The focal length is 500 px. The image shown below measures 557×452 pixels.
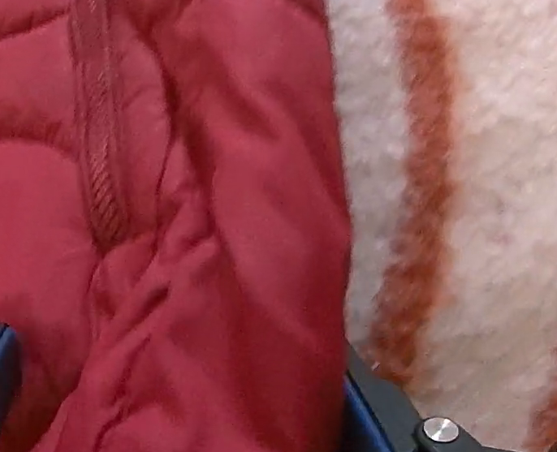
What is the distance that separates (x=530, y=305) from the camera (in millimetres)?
114

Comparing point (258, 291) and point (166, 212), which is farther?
point (166, 212)

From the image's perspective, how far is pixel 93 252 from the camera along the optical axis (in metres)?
0.132

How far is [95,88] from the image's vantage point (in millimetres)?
151

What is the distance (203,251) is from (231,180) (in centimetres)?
1.6

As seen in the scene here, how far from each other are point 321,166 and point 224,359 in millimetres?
45

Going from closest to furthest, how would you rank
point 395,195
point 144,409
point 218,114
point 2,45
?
1. point 144,409
2. point 218,114
3. point 395,195
4. point 2,45

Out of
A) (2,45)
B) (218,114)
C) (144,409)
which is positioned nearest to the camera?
(144,409)

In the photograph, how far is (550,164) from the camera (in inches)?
4.74

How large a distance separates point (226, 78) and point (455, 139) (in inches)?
2.62

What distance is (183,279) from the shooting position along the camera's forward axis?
100mm

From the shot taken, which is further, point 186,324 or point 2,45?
point 2,45

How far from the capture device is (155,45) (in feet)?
0.473

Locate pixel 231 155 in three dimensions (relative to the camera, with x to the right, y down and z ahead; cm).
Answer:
(-1.0, -1.5, 10.6)

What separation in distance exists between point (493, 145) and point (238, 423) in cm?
9.7

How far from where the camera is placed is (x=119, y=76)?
14.8cm

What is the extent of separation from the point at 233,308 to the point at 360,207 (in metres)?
0.057

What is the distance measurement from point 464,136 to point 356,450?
87 millimetres

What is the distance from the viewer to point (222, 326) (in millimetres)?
94

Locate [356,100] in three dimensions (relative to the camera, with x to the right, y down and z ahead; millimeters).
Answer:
(25, -37, 148)

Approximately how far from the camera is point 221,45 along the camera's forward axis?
117 mm

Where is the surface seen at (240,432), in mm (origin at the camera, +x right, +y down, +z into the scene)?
(-5, 38, 86)

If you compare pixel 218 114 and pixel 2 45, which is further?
pixel 2 45
